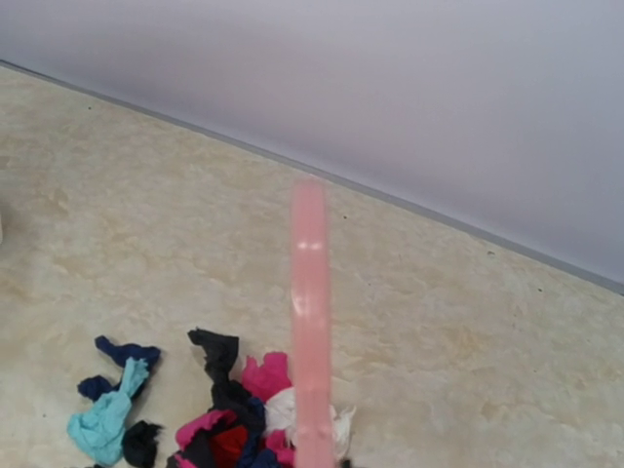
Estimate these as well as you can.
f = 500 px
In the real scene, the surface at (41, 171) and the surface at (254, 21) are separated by 31.0 cm, point to point.
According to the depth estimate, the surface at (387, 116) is 58.4 cm from the camera.
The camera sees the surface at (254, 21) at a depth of 57.4 cm.
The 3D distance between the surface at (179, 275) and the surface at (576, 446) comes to 39.5 cm.
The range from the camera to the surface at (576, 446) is 38.8 cm.
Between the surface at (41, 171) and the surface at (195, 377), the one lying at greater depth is the surface at (41, 171).
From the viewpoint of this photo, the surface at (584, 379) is 44.7 cm away.
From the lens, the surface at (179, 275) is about 46.0 cm away.
